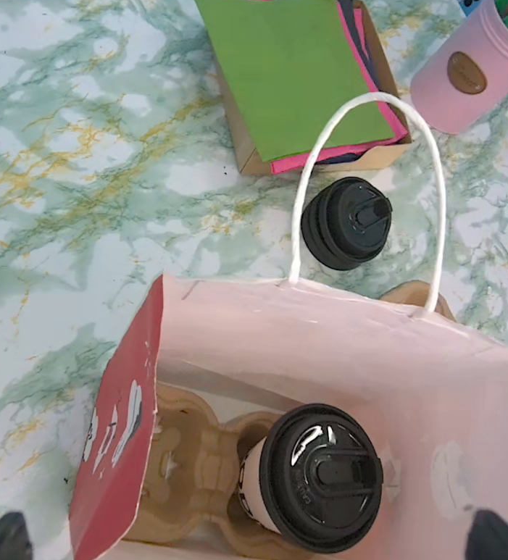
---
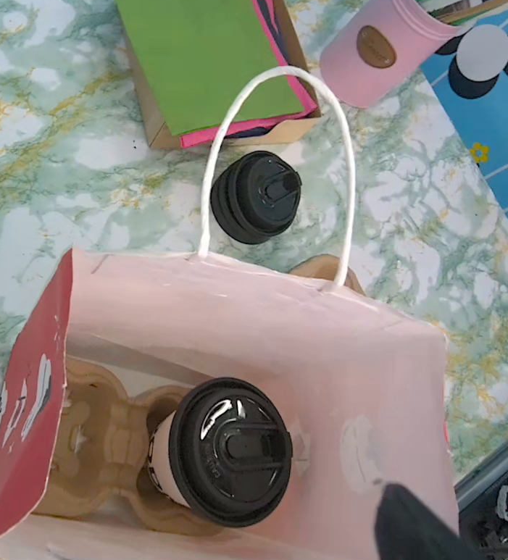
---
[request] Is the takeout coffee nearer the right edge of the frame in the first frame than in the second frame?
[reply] yes
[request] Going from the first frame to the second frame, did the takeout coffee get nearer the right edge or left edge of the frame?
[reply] left edge
